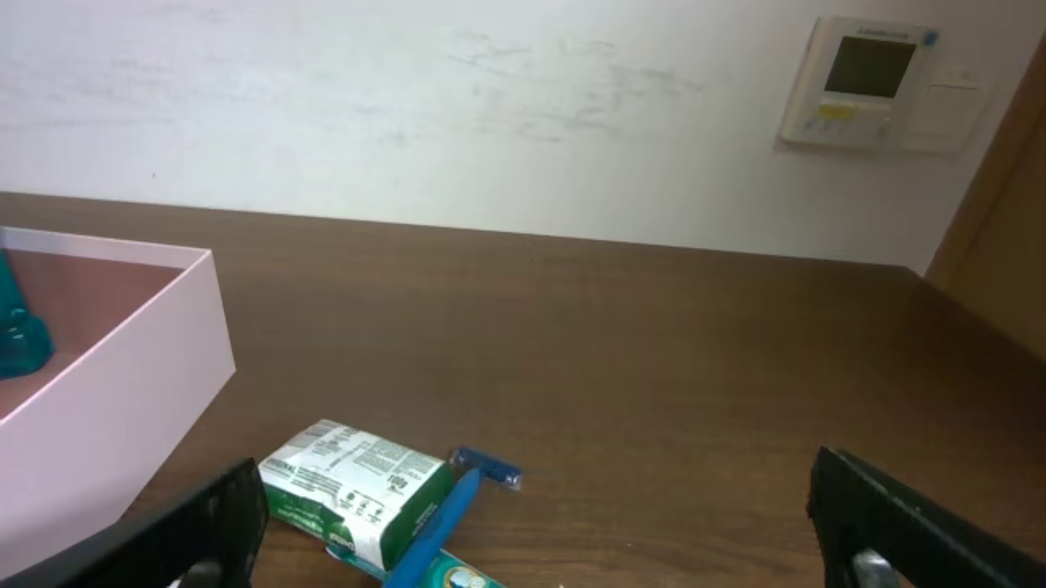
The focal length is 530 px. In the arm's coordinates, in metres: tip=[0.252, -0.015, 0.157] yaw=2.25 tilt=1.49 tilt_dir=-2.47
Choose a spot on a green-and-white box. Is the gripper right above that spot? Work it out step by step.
Green-and-white box: at (357, 489)
Going straight down, the gripper lands: below the image
Gap right in the image ~ -0.062 m
Gap up in the image ~ 0.105 m
Image right, in the arm's axes = (cos(yaw), sin(yaw)) = (cos(2.25), sin(2.25)) = (-0.628, 0.778)
Image up, in the arm's axes = (-sin(yaw), cos(yaw)) = (-0.778, -0.628)
Move = gap right * image right + gap up * image up = -0.062 * (-0.628, 0.778) + 0.105 * (-0.778, -0.628) = (-0.043, -0.114) m
Target = tip + move = (0.252, -0.015) + (-0.043, -0.114) = (0.209, -0.129) m
Distance to move = sqrt((-0.043)**2 + (-0.114)**2) = 0.122 m
Lined up (within 0.02 m)? 0.122 >= 0.02, so no
